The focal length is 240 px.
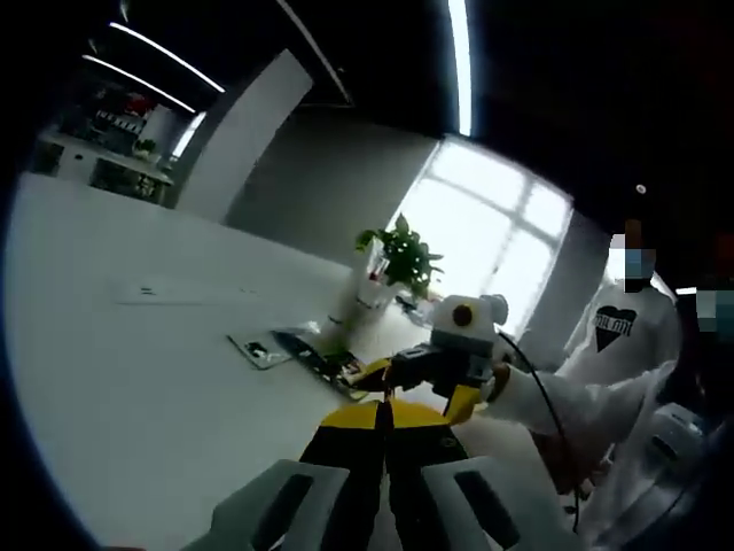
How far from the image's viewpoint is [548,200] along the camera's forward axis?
217.8cm

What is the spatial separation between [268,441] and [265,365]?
0.315 ft

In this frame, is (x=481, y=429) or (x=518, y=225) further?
(x=518, y=225)

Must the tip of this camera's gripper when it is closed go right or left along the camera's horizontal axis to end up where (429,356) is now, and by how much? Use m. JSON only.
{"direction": "right", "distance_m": 0.063}

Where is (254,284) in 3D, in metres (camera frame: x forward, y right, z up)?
(0.399, -0.222, 0.010)

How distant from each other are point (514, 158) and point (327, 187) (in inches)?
88.93

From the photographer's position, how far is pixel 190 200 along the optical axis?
1804 millimetres

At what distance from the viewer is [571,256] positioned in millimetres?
2114

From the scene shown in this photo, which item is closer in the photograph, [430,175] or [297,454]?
[297,454]

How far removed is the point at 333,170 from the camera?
263.0 cm

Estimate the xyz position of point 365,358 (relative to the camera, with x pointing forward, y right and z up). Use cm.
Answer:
(39.6, -1.9, -11.6)

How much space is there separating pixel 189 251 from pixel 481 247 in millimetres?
2508

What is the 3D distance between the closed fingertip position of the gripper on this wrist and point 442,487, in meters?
0.080

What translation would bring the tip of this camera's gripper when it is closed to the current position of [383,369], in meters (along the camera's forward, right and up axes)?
(0.119, 0.010, -0.032)

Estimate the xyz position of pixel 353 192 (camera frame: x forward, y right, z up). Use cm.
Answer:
(256.8, -25.9, 108.8)

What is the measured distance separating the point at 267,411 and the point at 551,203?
122.84 inches

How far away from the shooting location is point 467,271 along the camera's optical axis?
94.15 inches

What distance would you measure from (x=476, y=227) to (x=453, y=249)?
0.356m

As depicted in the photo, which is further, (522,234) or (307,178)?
(307,178)

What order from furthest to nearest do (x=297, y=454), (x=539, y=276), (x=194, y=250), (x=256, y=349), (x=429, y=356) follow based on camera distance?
(x=539, y=276) → (x=194, y=250) → (x=429, y=356) → (x=256, y=349) → (x=297, y=454)

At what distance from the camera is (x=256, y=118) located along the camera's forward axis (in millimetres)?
1859

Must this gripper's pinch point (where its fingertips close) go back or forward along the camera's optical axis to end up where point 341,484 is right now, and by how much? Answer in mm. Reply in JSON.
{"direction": "back", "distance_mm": 75}

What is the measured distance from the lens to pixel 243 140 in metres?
1.921

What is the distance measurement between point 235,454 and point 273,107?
2.953 m

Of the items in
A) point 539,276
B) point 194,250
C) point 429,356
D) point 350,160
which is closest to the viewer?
point 429,356

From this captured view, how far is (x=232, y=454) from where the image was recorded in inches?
4.26

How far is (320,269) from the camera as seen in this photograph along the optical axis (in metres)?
0.961
